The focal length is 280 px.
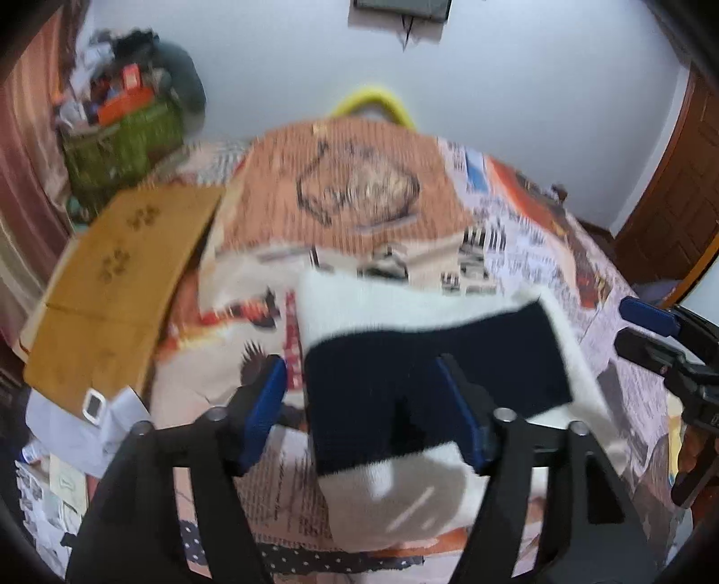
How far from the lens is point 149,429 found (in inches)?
2.39

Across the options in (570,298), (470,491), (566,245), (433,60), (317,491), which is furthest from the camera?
(433,60)

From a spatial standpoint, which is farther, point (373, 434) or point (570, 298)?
point (570, 298)

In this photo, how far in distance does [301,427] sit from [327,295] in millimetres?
115

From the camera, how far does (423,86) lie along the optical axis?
1.005 meters

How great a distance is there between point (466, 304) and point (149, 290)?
0.424 metres

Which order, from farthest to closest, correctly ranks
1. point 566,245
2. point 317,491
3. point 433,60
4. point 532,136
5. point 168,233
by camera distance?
point 532,136 > point 433,60 > point 566,245 > point 168,233 > point 317,491

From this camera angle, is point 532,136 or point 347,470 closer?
point 347,470

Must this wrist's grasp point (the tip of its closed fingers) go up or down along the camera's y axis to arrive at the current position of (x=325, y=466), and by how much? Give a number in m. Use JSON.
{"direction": "down", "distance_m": 0.070}

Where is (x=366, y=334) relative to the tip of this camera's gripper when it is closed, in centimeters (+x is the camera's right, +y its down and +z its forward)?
(0.5, -0.3, 6.9)

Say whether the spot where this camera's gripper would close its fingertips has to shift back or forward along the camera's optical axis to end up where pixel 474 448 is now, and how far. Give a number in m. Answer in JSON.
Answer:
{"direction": "back", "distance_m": 0.065}

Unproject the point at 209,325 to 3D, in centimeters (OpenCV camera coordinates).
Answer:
(-15.9, 3.8, 25.9)

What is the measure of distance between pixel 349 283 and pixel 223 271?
174mm

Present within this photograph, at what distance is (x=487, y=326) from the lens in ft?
0.663

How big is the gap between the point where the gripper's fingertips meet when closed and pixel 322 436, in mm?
66

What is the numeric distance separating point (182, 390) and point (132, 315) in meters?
0.208

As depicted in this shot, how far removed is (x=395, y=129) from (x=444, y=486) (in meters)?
0.682

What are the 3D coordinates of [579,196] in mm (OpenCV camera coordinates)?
(1532, -655, 1403)

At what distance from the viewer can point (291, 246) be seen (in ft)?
1.230

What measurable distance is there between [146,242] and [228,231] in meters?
0.193

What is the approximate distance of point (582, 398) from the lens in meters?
0.145

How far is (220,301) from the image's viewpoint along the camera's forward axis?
11.32 inches

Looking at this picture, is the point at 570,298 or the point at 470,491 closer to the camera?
the point at 470,491

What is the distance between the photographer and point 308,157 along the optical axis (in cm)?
47.8

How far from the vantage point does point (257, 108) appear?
41.92 inches

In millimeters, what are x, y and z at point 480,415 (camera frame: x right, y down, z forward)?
(37, 39, 74)

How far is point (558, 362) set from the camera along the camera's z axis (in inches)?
6.67
